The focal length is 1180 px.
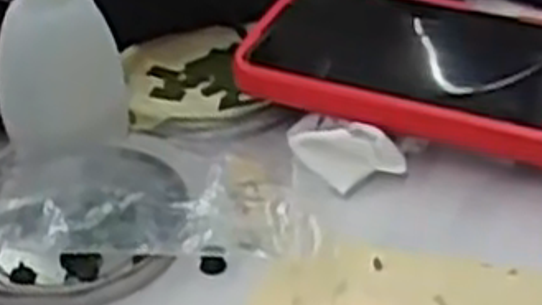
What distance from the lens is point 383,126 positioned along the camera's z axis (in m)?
0.407

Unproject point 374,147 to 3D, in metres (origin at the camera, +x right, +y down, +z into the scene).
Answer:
(0.036, -0.002, 0.405)

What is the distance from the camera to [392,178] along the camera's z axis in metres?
0.404

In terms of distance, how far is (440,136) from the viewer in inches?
15.80

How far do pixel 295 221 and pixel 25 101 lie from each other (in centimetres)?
11.1

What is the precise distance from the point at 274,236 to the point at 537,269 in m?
0.081

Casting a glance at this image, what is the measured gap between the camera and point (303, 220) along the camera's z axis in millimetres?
375

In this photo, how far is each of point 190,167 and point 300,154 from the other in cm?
3.8

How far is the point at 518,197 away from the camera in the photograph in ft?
1.304

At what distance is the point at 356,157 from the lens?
0.403m

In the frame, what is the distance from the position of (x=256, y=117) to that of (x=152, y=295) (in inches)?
3.77

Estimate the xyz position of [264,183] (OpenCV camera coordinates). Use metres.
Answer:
(-0.002, 0.010, 0.395)

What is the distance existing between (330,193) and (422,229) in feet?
0.115

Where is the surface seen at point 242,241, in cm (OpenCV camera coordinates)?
(-0.9, 2.8, 37.2)

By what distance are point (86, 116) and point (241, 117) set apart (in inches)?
2.24

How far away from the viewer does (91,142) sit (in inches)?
16.53

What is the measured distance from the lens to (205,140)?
0.423 m

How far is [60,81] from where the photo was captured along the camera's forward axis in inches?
16.43
